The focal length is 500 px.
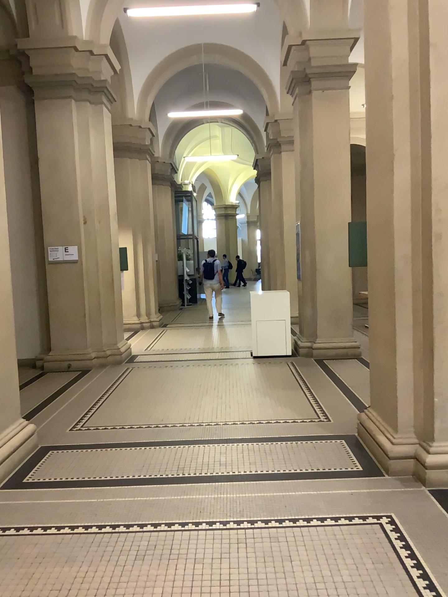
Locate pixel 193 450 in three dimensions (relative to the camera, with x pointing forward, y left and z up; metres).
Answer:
(3.99, 0.24, -1.27)

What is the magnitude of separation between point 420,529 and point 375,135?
2.56m

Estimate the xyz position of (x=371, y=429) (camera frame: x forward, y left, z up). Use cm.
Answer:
(380, -113, -105)

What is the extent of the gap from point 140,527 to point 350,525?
3.90ft

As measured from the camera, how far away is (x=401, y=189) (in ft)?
11.1

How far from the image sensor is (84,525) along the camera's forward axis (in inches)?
114

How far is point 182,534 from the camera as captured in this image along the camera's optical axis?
276 centimetres

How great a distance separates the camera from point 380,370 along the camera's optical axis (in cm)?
383

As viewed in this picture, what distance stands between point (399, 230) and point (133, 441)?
2719mm

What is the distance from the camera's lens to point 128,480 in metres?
3.47

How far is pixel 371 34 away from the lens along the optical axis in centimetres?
347

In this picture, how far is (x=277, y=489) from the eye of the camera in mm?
3246

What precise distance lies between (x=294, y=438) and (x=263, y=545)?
1.58 metres

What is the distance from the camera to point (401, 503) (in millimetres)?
3004

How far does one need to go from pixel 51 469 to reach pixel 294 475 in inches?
70.4

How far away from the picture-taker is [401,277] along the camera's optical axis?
11.3 ft

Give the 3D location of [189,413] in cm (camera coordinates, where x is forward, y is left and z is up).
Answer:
(491, 34, -120)
